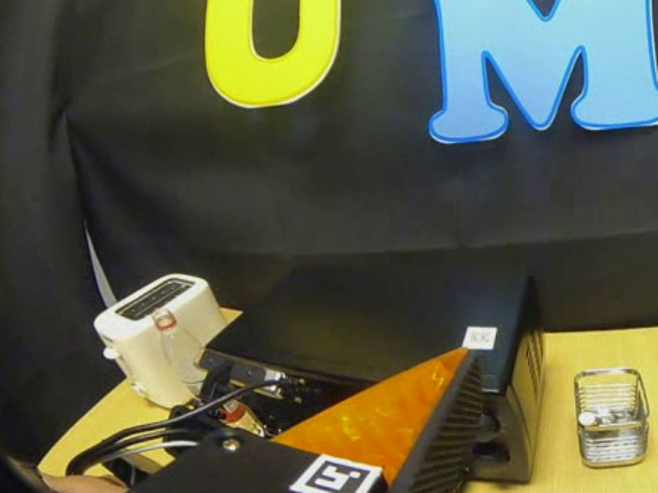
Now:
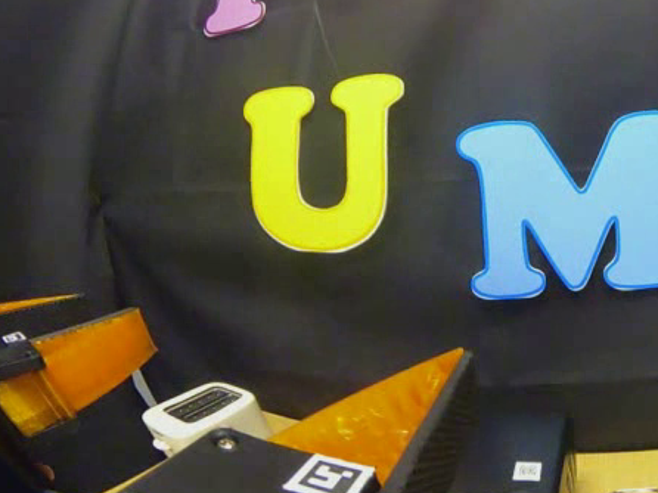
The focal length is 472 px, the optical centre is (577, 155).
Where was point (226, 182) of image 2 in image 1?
[180, 52]
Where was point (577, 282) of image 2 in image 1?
[542, 120]
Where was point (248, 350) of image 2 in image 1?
[202, 231]
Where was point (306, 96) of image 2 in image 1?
out of view
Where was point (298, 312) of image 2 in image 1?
[251, 181]
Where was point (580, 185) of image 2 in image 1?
[545, 13]
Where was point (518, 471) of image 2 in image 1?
[469, 338]
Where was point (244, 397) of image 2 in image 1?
[196, 285]
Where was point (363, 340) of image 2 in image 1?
[317, 204]
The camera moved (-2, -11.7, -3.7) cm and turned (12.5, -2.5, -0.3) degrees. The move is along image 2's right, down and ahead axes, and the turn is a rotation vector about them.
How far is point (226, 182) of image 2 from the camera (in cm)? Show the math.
Match in image 1: (180, 52)
Lens distortion: too large to triangulate
Estimated depth ≈ 66.1 cm
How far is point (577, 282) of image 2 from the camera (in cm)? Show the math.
Match in image 1: (542, 120)
Lens distortion: too large to triangulate
Estimated depth ≈ 63.0 cm
